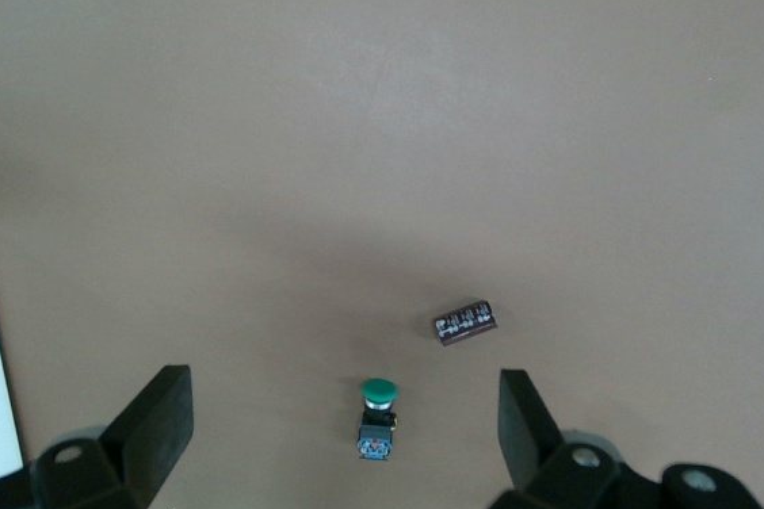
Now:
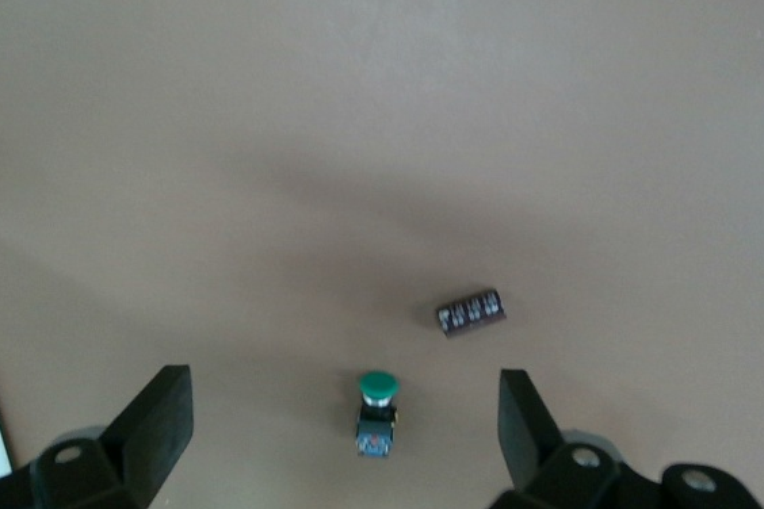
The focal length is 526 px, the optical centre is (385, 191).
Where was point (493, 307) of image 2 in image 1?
[485, 317]
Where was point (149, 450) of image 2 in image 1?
on the gripper
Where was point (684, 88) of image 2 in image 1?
[649, 123]
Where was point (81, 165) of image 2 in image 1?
[114, 182]
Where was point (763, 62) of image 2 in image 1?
[715, 102]
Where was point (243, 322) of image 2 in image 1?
[254, 330]
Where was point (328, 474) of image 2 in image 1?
[329, 479]
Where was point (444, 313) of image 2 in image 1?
[441, 322]
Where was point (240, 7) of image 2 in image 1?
[264, 46]
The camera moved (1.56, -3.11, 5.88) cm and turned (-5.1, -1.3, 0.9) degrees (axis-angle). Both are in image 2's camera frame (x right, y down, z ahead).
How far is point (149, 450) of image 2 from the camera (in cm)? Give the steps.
Same point in image 1: it moves with the camera, so can't triangulate
Depth ~ 12.3 cm
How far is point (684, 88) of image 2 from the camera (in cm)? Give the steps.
Same point in image 1: (649, 123)
Lens distortion: small
Corrected for the turn = (649, 123) rotated by (5.1, 1.3, -0.9) degrees = (667, 69)
Disparity in y = 69 - 88 = -19 px
Pixels from centre = 69 - 191 = -122 px
Depth = (focal length * move down - pixels from centre * move ahead) / disparity = (526 * (-3.11) - (-122) * 5.88) / (-19) = (-1635.86 - (-717.36)) / (-19) = -918.5 / (-19) = 48.3 cm
